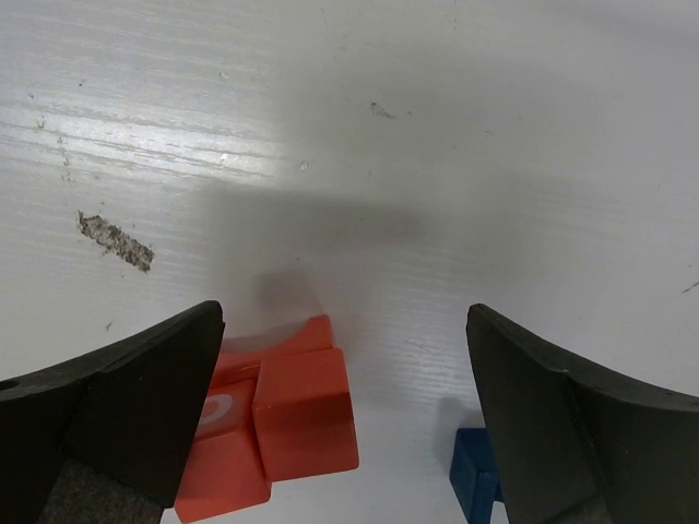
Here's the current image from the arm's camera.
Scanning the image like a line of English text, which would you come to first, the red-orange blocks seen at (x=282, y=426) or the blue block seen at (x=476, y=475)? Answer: The red-orange blocks
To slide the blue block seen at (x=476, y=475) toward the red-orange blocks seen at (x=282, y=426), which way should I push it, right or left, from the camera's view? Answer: Left
